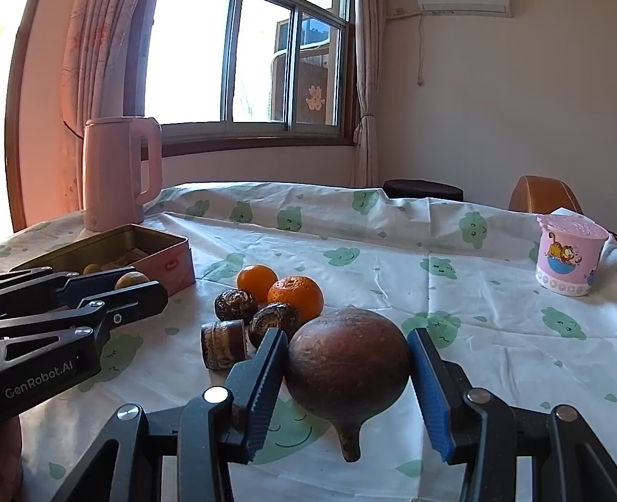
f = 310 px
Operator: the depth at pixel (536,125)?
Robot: 1.708 m
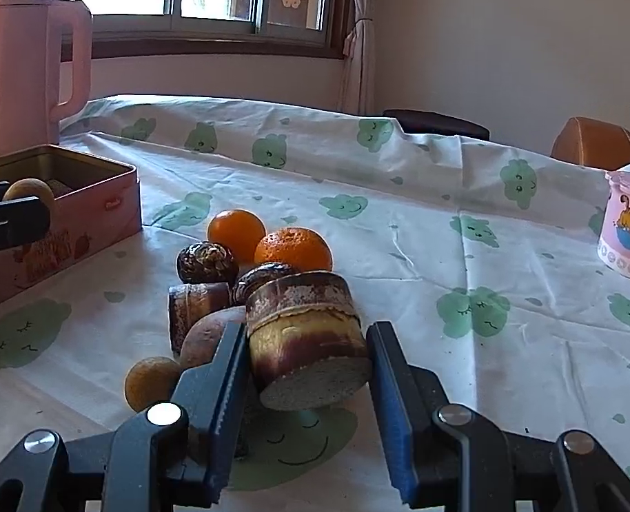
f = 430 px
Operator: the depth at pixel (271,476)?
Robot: 0.143 m
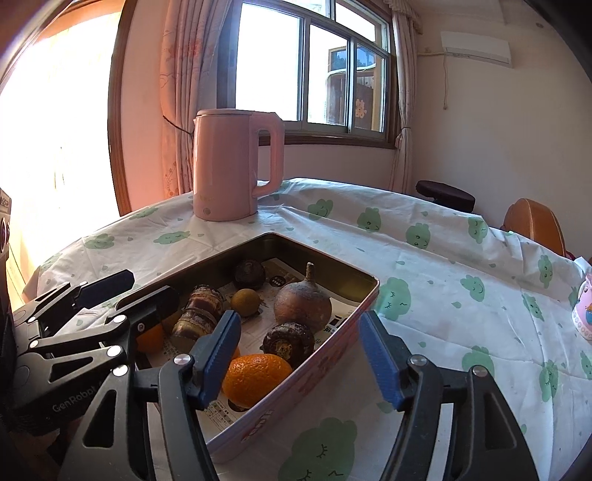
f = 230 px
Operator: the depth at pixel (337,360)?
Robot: 0.167 m
